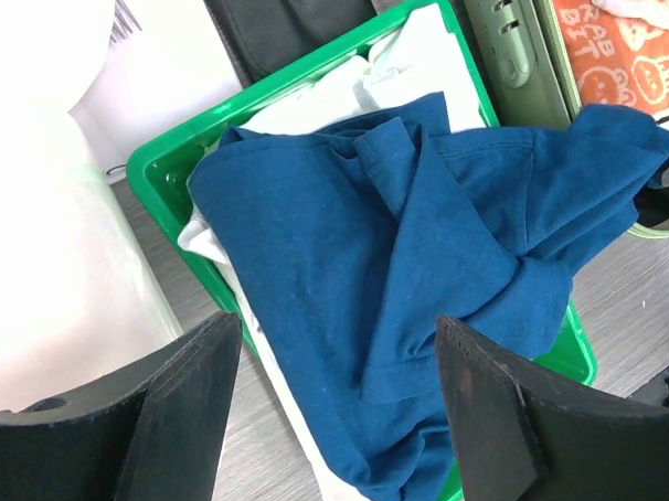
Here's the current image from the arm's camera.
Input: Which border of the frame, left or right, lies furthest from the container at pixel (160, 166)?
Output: right
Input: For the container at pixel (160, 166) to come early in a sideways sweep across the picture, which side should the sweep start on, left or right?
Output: left
